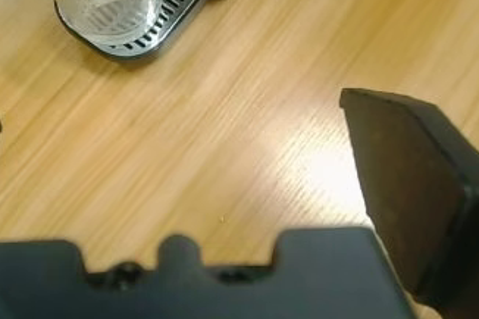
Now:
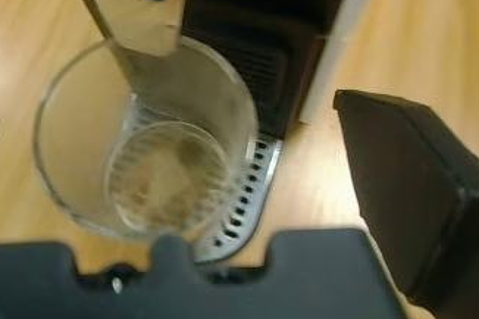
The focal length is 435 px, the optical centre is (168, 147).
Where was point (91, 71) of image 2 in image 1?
out of view
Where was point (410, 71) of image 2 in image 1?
out of view
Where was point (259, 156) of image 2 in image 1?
out of view
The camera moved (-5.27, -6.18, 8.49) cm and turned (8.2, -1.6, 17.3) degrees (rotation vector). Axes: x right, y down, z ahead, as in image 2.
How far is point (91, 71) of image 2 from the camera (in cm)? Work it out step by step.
Same point in image 1: out of view, so can't triangulate
Depth ≈ 15.6 cm
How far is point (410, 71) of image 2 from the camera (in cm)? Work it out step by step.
Same point in image 1: out of view, so can't triangulate
Depth ≈ 25.0 cm
